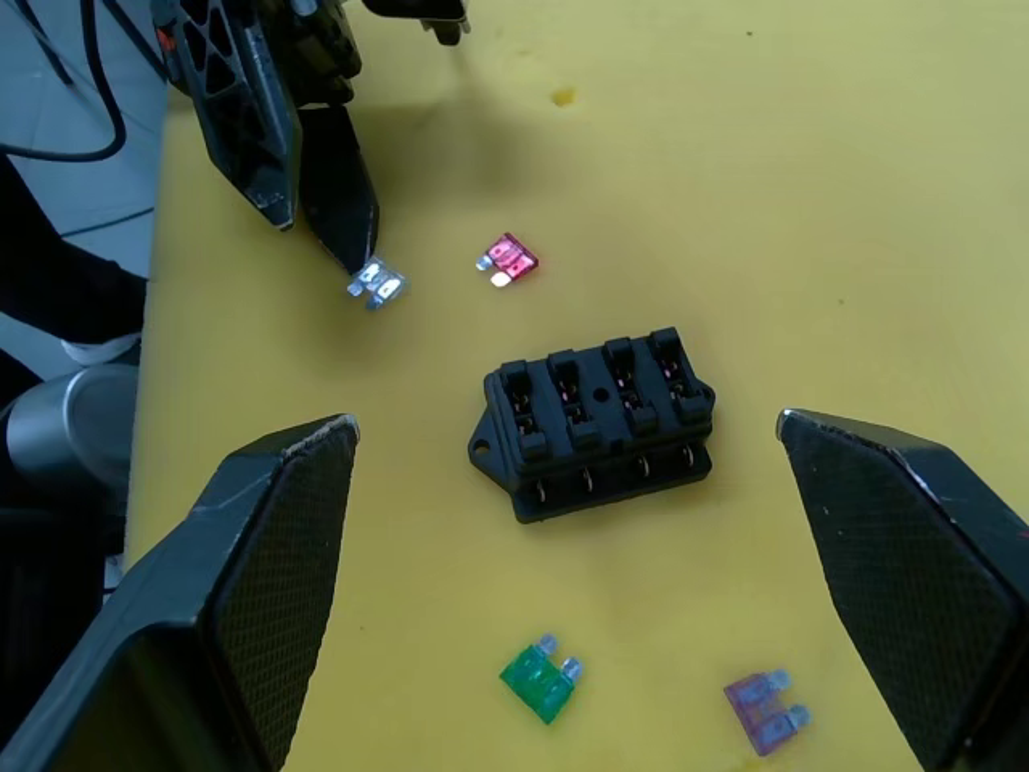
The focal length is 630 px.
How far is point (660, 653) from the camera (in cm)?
18.0
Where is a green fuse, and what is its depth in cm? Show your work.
Location: (539, 677)
Edges: (520, 651), (568, 699)
Apparent size = √((568 - 520)² + (699 - 651)²) = 68 px
Physical size ≈ 1.8 cm
Distance from the camera = focal length × physical size / apparent size = 630 × 1.8 / 68 = 16.7 cm
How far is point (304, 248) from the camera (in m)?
0.24
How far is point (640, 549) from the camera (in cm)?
19.4
